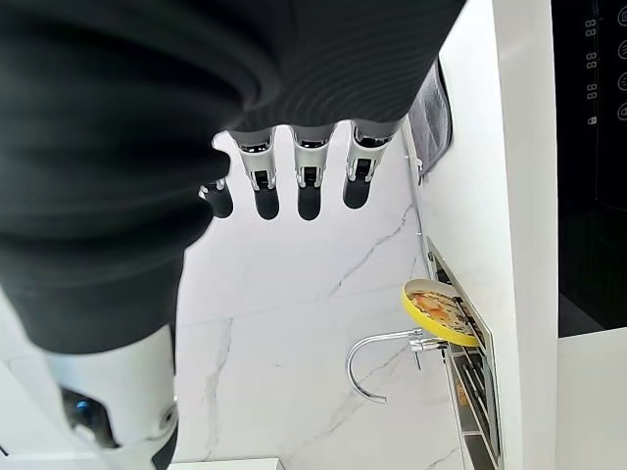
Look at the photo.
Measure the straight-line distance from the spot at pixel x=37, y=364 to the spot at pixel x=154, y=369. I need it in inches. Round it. 44 inches.
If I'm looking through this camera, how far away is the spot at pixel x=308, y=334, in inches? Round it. 38 inches.
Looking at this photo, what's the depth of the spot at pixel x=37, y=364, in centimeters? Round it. 88 centimeters.
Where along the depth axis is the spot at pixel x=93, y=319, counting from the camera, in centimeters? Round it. 6 centimeters.
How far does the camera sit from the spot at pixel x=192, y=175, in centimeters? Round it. 7 centimeters.
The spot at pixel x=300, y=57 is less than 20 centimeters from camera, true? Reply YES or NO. YES.
